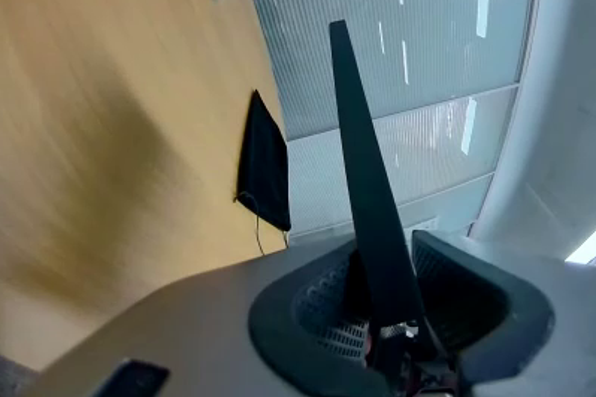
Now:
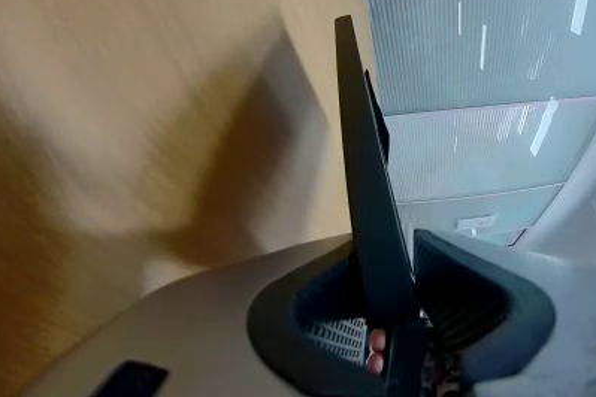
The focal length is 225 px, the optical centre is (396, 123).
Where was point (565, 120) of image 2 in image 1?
[484, 115]
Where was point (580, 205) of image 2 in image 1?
[516, 189]
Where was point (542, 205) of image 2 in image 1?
[481, 197]
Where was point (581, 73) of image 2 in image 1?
[482, 69]
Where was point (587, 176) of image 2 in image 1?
[515, 162]
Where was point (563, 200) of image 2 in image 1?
[499, 188]
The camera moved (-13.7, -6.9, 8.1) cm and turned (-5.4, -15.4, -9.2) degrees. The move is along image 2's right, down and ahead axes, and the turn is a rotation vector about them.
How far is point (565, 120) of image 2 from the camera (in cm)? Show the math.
In image 1: (484, 115)
Lens distortion: too large to triangulate
Estimated depth ≈ 151.1 cm
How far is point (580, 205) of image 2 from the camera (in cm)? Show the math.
In image 1: (516, 189)
Lens distortion: too large to triangulate
Estimated depth ≈ 244.3 cm
